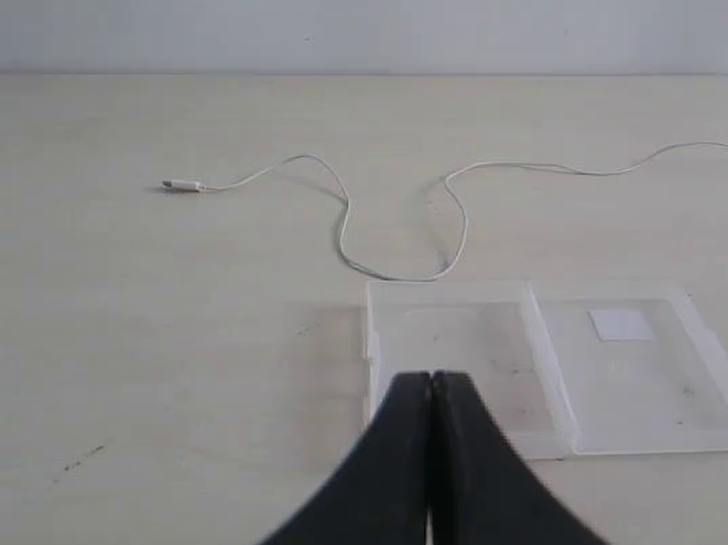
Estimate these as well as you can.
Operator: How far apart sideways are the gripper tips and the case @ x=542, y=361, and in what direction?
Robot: Right: 59 millimetres.
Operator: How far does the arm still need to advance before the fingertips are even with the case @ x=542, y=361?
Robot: About 218 millimetres.
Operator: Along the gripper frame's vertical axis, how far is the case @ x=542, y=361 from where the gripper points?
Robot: Down: 117 millimetres.
